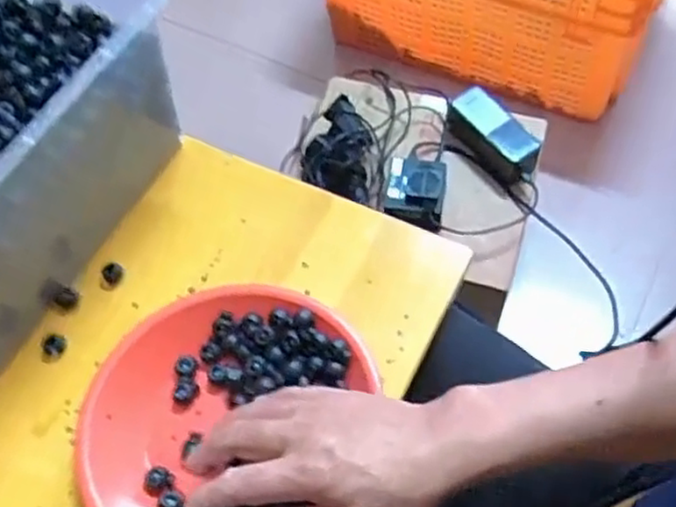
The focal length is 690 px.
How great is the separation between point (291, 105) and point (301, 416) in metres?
0.970

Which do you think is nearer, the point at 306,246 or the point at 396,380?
the point at 396,380

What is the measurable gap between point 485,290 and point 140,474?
0.487 m

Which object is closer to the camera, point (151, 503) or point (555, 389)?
point (555, 389)

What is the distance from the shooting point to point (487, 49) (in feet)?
3.955

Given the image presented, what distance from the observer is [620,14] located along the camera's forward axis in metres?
1.017

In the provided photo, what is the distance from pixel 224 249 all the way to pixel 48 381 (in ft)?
0.510

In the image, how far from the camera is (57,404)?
1.680 ft

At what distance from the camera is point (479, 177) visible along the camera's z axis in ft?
2.937

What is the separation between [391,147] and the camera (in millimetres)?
942

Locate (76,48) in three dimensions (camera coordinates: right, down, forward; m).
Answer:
(-0.183, -0.145, 0.543)

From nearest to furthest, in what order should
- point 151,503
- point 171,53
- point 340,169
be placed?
point 151,503, point 340,169, point 171,53

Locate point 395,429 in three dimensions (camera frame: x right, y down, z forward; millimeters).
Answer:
(34, 100, 387)

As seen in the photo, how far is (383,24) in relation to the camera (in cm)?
126.2

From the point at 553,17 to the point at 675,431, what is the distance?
2.817ft

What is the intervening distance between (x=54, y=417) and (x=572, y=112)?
1042mm

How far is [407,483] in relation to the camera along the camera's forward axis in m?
0.372

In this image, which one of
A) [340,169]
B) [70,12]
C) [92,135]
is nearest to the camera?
[92,135]

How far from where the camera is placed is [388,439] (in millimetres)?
383

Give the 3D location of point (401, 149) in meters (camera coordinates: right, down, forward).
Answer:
(0.089, -0.139, 0.945)

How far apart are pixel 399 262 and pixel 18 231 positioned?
25.9cm

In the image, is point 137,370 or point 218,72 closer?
point 137,370

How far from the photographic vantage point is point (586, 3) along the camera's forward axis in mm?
1034
